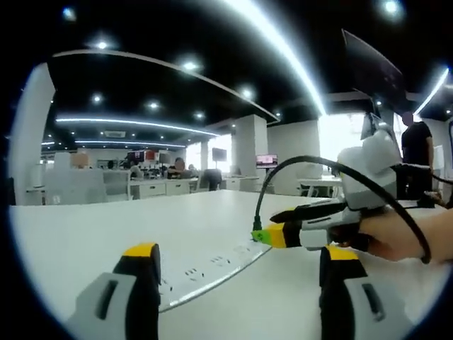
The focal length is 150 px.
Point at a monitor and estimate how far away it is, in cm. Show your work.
Pixel: (265, 161)
Edges: (256, 161), (277, 161)
Span in pixels = 277 - 256 = 21 px
True span ≈ 57.6 cm
Depth = focal length × true span / span in pixels = 150 × 57.6 / 21 = 411.4 cm
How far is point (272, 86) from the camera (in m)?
3.030
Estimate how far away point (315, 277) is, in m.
0.125
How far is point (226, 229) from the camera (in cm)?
30.5
